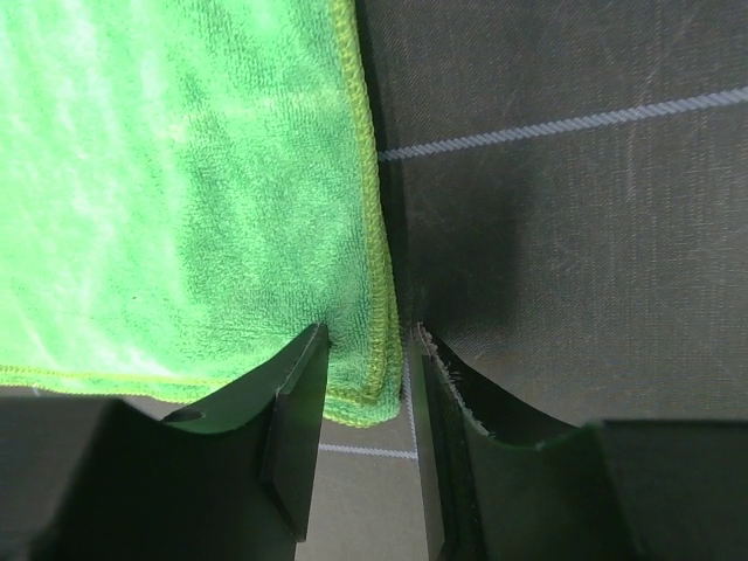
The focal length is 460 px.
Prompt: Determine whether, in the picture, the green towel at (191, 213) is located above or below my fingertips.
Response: above

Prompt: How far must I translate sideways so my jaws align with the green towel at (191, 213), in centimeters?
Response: 6.0 cm left

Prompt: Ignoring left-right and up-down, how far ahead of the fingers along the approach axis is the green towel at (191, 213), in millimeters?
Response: 33 mm

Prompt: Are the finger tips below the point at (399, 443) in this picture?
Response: no

